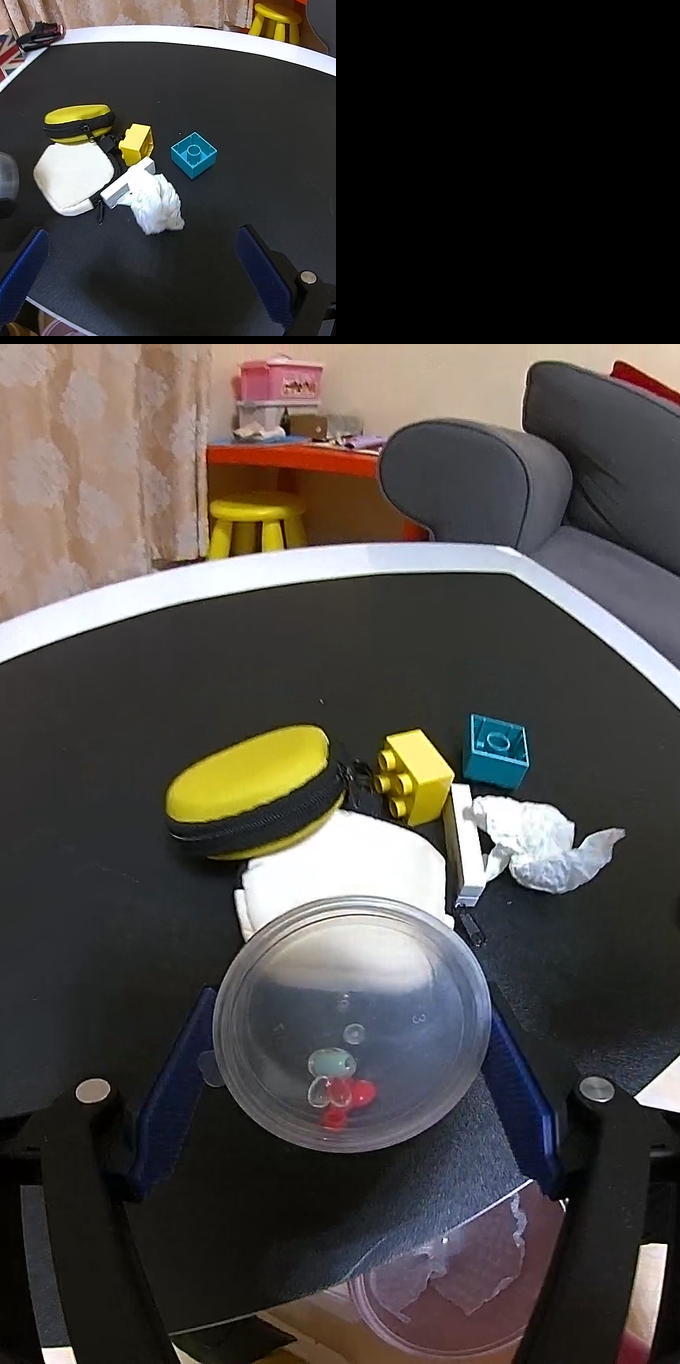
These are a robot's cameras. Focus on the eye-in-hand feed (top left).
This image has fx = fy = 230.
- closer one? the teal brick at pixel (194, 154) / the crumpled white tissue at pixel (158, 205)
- the crumpled white tissue
